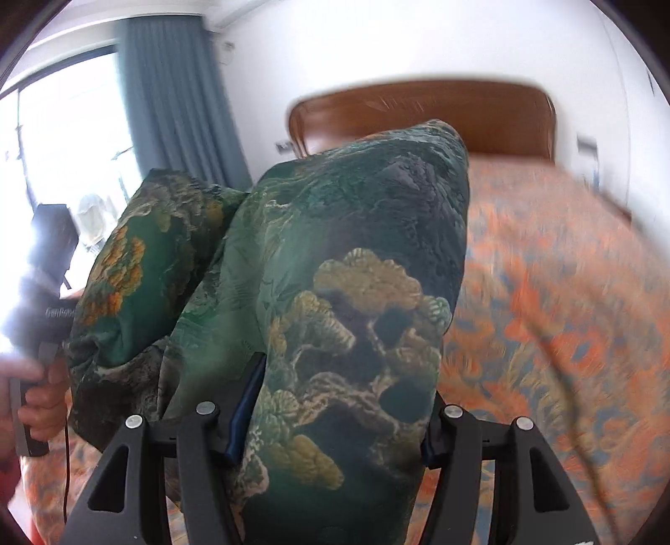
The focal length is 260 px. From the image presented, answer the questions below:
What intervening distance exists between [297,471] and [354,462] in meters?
0.016

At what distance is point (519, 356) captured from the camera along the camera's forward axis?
22.3 centimetres

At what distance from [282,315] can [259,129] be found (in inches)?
83.91

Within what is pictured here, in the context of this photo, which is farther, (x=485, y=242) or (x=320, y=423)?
(x=485, y=242)

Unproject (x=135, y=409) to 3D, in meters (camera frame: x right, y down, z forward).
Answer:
(-0.115, 0.071, 0.107)

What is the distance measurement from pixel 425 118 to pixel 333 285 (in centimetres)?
151.9

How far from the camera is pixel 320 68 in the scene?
126.0cm

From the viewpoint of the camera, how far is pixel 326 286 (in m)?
0.081

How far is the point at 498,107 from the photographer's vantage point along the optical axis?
92.4 cm

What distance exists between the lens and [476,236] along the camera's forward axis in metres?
0.486

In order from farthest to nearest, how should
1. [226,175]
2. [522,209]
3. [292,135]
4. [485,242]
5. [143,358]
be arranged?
[226,175] → [292,135] → [522,209] → [485,242] → [143,358]

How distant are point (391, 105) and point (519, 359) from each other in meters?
1.486

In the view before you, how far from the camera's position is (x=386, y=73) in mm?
1144

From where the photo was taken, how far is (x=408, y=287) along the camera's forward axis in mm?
79

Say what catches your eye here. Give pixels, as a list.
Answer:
- brown wooden headboard (423, 117)

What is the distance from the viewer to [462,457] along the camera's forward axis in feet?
0.172

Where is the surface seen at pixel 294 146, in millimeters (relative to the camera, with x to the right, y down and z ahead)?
(-248, -972, 1574)

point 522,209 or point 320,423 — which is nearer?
point 320,423
